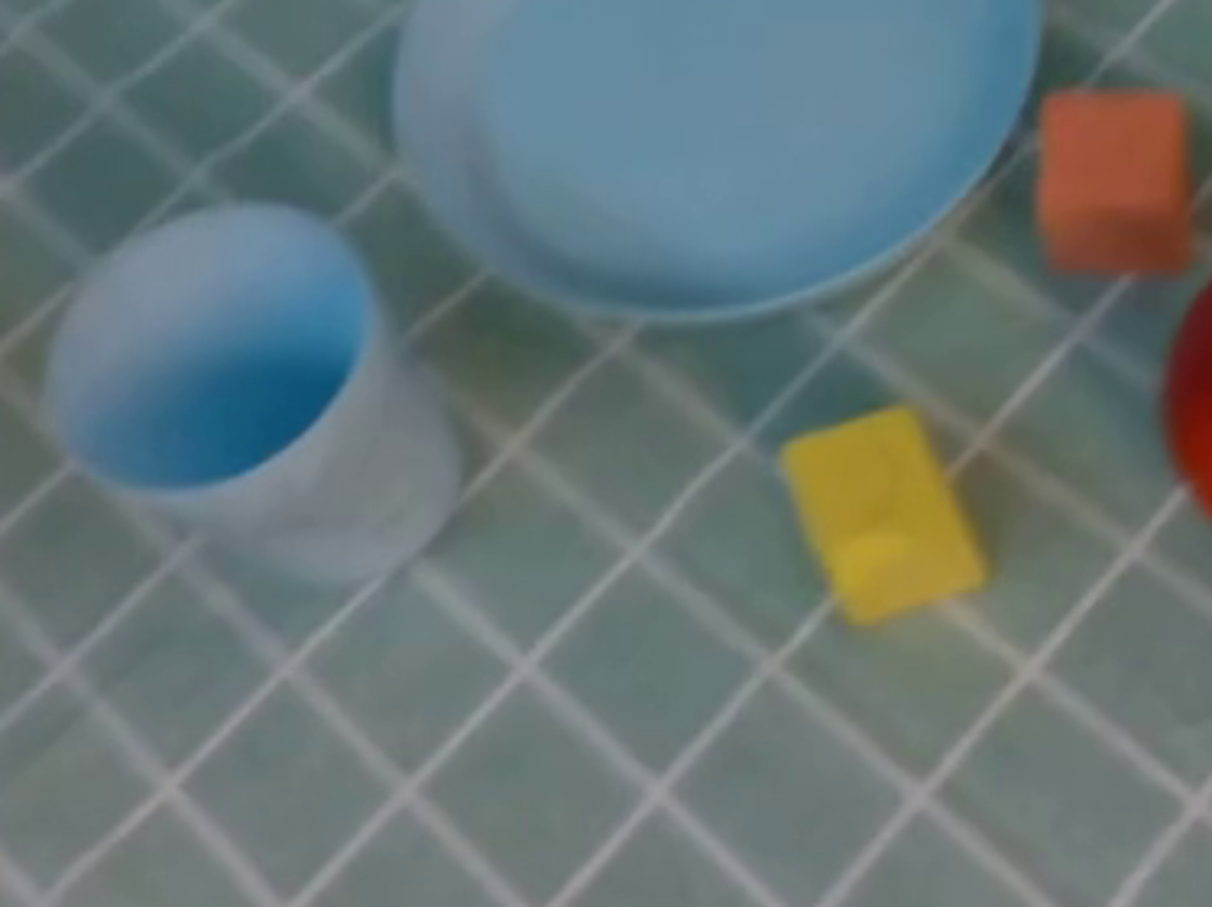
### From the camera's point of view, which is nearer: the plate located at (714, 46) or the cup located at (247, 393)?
cup

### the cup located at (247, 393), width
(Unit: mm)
101

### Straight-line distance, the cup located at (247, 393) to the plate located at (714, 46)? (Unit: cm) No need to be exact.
16

